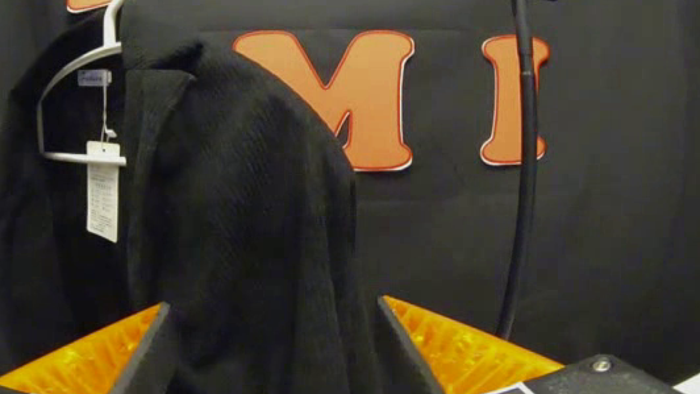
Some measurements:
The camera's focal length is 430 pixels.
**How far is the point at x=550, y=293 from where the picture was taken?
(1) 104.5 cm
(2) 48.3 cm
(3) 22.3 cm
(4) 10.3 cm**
1

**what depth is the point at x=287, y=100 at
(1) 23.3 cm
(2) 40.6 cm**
1

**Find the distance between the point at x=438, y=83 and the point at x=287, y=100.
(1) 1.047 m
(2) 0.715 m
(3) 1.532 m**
2

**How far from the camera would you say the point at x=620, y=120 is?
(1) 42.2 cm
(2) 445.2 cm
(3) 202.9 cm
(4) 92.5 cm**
4

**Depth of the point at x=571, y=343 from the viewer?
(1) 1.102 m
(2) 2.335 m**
1

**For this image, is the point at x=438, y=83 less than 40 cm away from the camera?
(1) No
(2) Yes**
1

